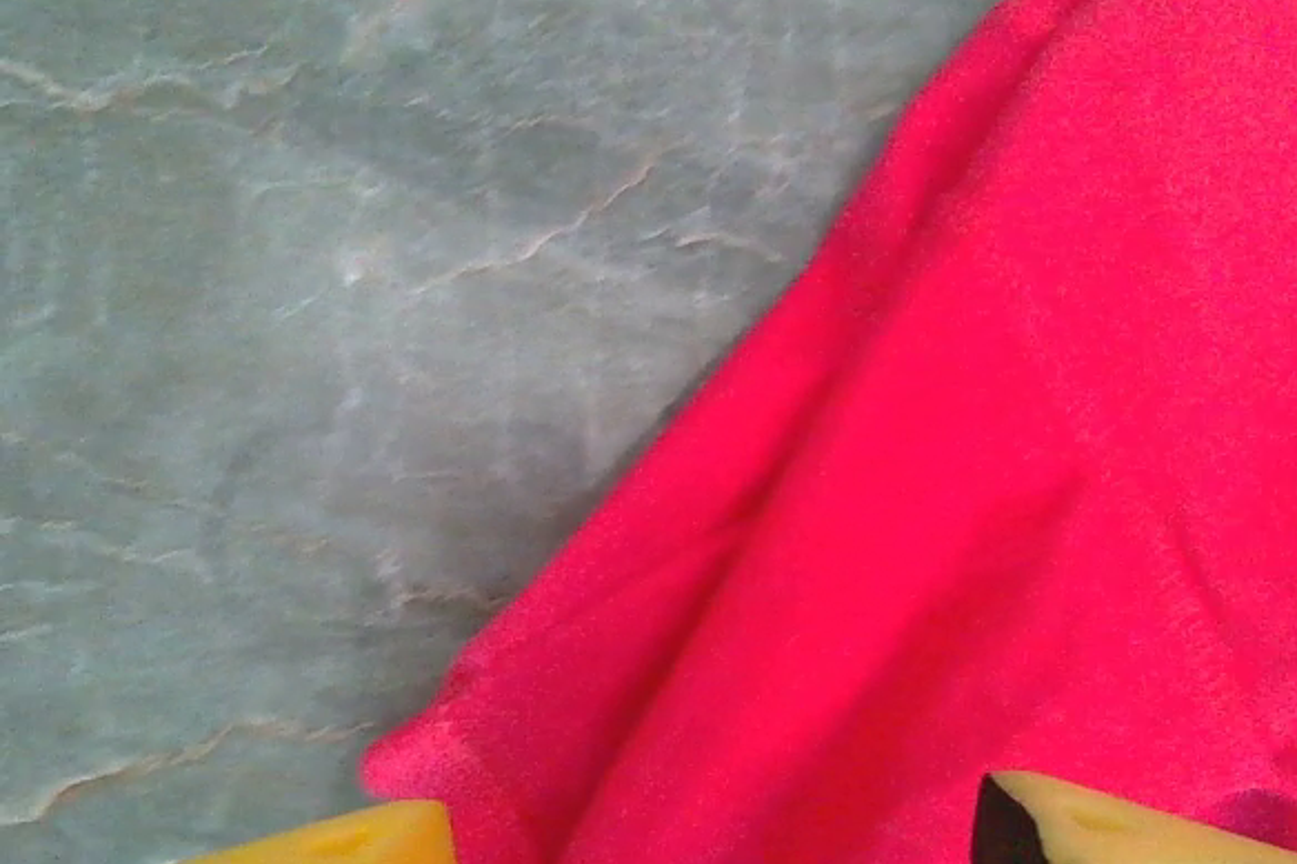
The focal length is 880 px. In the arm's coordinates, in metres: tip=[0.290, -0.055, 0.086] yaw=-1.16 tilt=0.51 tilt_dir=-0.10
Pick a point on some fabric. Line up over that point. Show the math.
Fabric: pixel (1049, 489)
Where the gripper would land: (613, 681)
Offset right in the picture ≈ 0.091 m
Offset up in the picture ≈ 0.034 m
Picture right, in the arm's axes = (cos(yaw), sin(yaw)) = (cos(-1.16), sin(-1.16)) = (0.399, -0.917)
Picture up, in the arm's axes = (-sin(yaw), cos(yaw)) = (0.917, 0.399)
Move = offset right × picture right + offset up × picture up = 0.091 × (0.399, -0.917) + 0.034 × (0.917, 0.399) = (0.067, -0.070) m
Target = tip + move = (0.290, -0.055) + (0.067, -0.070) = (0.357, -0.125) m
Length of the move = √(0.067² + (-0.070)²) = 0.097 m
Lined up before the move (within 0.02 m)? 0.097 ≥ 0.02, so no
